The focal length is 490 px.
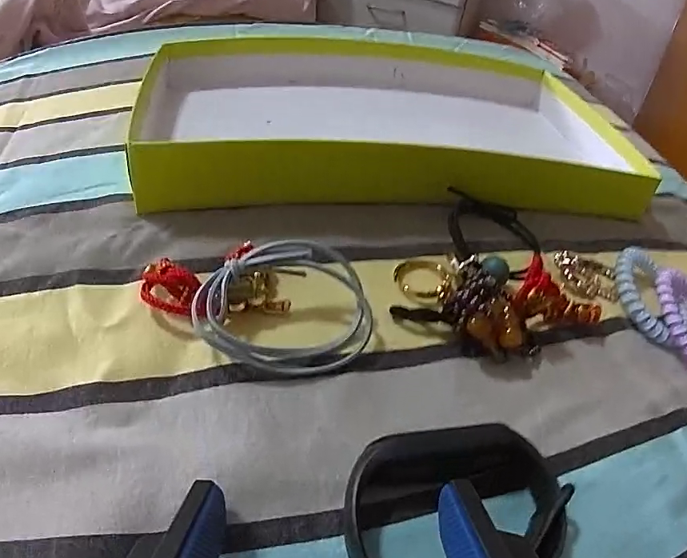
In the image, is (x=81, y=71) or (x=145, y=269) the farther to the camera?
(x=81, y=71)

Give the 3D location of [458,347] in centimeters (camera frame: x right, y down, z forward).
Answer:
(4.2, 2.4, 17.3)

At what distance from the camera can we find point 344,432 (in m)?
0.141

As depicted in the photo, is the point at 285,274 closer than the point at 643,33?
Yes

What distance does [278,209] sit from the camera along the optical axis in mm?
212

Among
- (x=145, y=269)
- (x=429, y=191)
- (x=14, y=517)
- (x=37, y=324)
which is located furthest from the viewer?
(x=429, y=191)

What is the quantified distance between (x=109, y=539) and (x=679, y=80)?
60.32 inches

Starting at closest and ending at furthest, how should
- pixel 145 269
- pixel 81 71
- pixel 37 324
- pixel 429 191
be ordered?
pixel 37 324 → pixel 145 269 → pixel 429 191 → pixel 81 71

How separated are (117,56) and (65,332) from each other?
290mm

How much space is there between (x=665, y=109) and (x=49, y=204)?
1.484m

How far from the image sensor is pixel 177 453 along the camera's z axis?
0.128m

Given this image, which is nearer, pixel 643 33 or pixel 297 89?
pixel 297 89

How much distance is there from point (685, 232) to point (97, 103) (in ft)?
1.292

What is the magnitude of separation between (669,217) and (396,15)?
110.7 cm

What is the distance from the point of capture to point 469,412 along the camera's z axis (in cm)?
15.3

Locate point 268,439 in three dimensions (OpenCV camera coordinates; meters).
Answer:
(-0.022, 0.046, 0.136)

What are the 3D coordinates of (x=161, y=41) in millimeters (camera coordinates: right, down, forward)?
(-147, -204, 358)

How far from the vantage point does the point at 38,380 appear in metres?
0.136

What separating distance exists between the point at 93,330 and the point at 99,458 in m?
0.049

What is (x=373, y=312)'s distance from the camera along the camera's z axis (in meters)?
0.179

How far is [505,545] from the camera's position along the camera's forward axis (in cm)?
8.1

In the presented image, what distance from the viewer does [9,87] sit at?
0.995 feet

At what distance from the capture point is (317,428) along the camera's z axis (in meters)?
0.141
